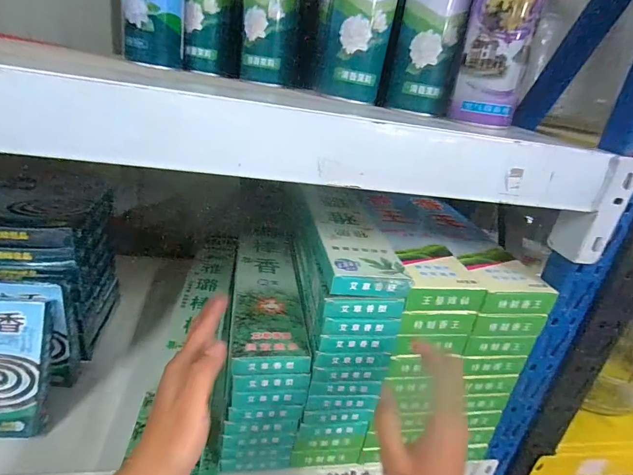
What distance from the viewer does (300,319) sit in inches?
15.55

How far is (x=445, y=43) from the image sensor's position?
38.3cm

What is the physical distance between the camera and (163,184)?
0.669 meters

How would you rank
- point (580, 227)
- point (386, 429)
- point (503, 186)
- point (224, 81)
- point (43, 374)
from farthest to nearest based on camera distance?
point (224, 81) > point (43, 374) > point (580, 227) > point (503, 186) > point (386, 429)

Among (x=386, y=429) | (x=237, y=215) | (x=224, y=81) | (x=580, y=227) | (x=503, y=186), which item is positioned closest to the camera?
(x=386, y=429)

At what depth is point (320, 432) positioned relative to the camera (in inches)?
15.30

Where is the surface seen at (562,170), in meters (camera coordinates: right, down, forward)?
(0.200, -0.054, 0.306)

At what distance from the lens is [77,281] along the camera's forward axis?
0.444 metres

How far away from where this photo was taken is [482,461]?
46.4 cm

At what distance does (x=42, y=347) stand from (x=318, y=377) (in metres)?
0.282

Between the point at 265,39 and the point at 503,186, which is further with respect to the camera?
the point at 265,39

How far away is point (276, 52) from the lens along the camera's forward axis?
0.442 metres

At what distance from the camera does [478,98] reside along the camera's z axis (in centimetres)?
36.9

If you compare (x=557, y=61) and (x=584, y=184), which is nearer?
(x=584, y=184)

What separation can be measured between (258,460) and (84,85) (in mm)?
381

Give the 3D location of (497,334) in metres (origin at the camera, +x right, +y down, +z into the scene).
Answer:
(0.179, 0.096, 0.374)

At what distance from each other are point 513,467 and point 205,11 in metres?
0.678

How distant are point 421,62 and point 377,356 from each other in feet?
0.948

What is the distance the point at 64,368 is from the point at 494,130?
530 millimetres

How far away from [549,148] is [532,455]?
0.399 m

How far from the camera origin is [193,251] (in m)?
0.719

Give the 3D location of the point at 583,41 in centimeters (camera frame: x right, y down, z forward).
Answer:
(26.6, -19.5, 37.6)

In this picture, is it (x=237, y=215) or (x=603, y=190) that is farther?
(x=237, y=215)
